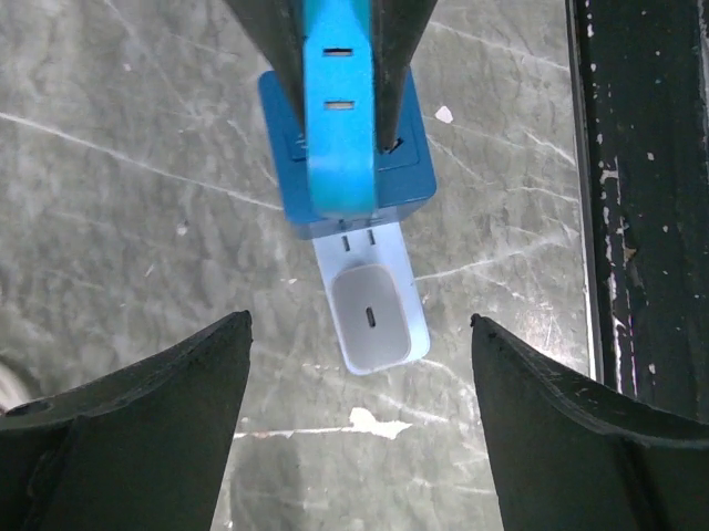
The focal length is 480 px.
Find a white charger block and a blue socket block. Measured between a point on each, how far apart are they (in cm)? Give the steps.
White charger block: at (362, 259), depth ≈ 23.7 cm
Blue socket block: at (406, 181), depth ≈ 18.1 cm
Difference in the image plane ≈ 3.4 cm
Depth difference = 23.7 - 18.1 = 5.6 cm
Total distance = sqrt(difference in the image plane^2 + depth difference^2) = sqrt(3.4^2 + 5.6^2) = 6.6 cm
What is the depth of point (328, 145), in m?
0.118
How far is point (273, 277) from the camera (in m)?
0.267
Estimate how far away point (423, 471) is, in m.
0.264
